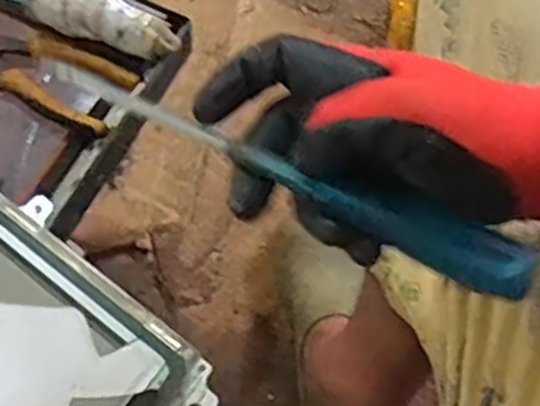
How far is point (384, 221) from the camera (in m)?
0.335
